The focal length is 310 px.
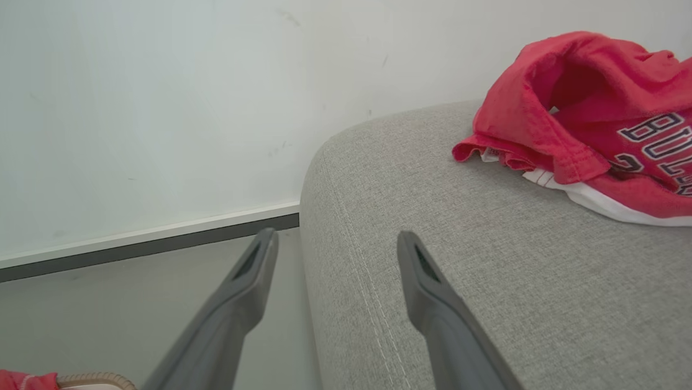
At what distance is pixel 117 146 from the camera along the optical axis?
54.6 centimetres

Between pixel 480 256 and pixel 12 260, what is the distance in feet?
2.991

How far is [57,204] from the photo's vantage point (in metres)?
0.574

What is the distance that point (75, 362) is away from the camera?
47.7 cm

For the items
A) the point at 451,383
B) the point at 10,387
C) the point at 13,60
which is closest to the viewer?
the point at 451,383

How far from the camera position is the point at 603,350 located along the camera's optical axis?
12.5 centimetres

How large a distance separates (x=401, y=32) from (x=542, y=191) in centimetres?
44.9

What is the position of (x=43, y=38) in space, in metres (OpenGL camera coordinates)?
(-0.451, 0.234, -0.438)

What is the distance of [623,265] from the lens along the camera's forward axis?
0.152 metres

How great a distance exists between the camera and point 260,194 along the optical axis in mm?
671

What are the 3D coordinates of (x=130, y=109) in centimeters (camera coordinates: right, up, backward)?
(-37.1, 14.7, -51.9)

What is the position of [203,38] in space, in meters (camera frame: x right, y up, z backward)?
(-0.227, 0.247, -0.491)

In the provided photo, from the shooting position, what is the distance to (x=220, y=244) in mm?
703

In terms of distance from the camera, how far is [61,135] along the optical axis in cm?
51.3

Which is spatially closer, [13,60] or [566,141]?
[566,141]

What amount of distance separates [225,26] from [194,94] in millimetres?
125

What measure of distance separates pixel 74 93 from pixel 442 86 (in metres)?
0.653

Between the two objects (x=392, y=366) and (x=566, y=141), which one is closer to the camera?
(x=392, y=366)

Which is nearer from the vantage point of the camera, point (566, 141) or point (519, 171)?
point (566, 141)

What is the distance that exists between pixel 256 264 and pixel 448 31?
2.005 feet

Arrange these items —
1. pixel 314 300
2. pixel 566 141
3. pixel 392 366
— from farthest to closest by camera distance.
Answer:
pixel 314 300 > pixel 566 141 > pixel 392 366

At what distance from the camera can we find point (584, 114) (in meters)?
0.184

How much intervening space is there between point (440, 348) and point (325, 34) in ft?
1.815
